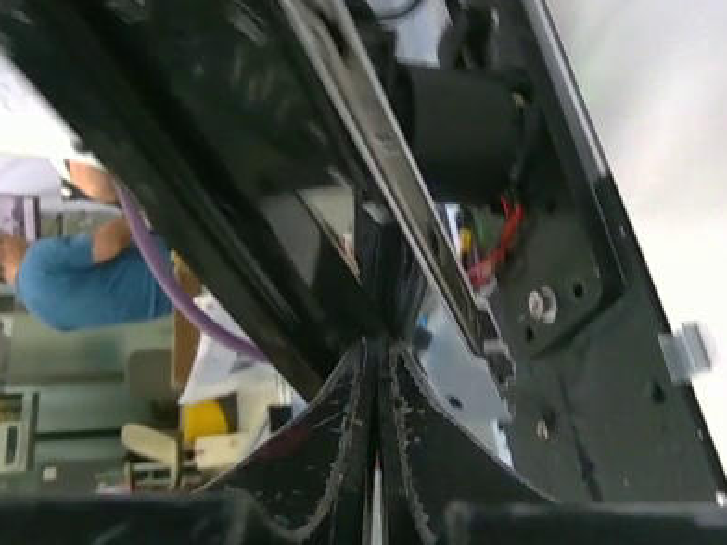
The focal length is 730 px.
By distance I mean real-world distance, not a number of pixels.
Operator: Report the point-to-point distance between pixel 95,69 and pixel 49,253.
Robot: Around 253.9 cm.
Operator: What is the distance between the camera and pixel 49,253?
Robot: Pixel 49,253 sits about 246.7 cm away.
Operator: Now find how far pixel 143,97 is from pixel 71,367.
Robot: That's roughly 465.6 cm.
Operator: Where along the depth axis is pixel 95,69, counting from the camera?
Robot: Looks like 13.3 cm.
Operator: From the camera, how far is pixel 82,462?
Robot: 438.4 cm or so.
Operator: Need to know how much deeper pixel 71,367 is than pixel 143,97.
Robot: 429.2 cm.
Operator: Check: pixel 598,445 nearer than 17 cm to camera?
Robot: no
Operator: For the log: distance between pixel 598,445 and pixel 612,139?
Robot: approx 11.9 cm
